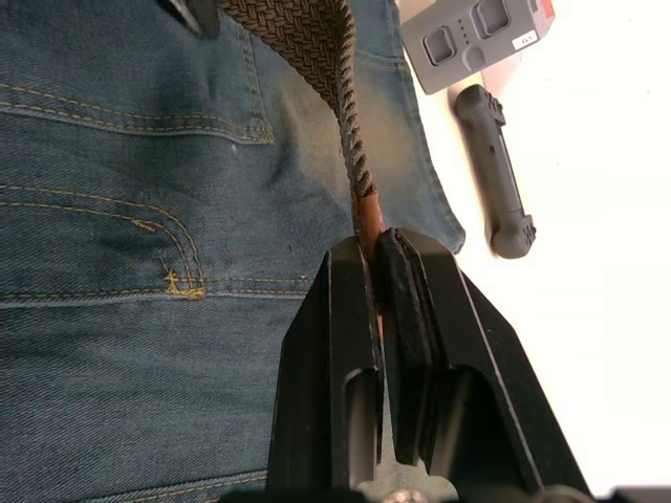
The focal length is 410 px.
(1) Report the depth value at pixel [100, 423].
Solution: roughly 14.3 cm
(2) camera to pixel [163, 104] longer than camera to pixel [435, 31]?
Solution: no
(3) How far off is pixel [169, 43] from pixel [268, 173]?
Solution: roughly 7.5 cm
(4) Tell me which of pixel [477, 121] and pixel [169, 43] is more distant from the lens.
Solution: pixel [477, 121]
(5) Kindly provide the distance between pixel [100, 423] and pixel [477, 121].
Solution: roughly 40.9 cm
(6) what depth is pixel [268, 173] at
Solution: roughly 22.1 cm
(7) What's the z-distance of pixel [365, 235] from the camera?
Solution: roughly 8.9 cm
